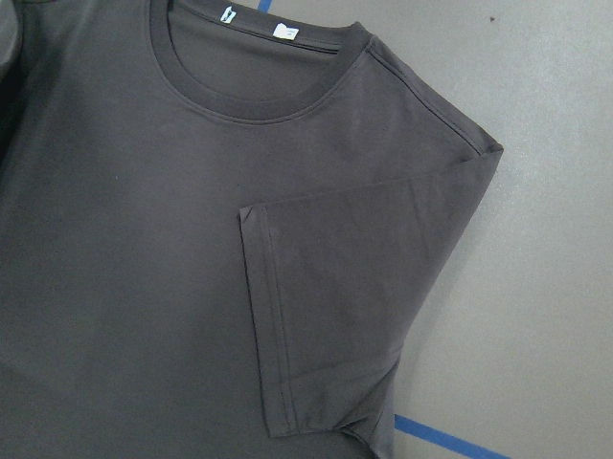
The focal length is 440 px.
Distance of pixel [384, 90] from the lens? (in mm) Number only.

359

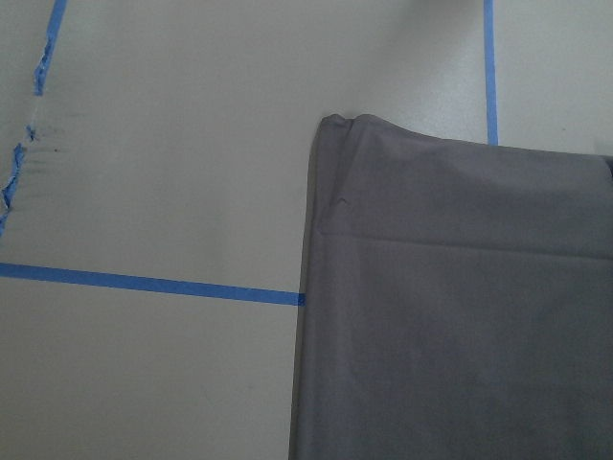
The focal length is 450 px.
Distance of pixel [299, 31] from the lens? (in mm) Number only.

414

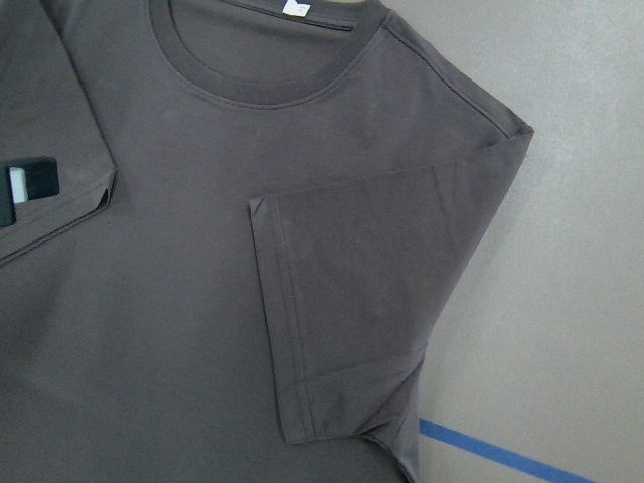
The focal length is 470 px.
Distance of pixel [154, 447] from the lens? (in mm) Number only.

329

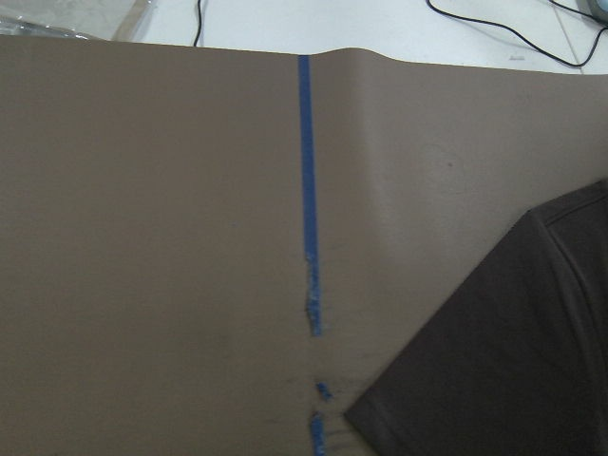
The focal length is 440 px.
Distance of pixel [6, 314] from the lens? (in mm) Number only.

268

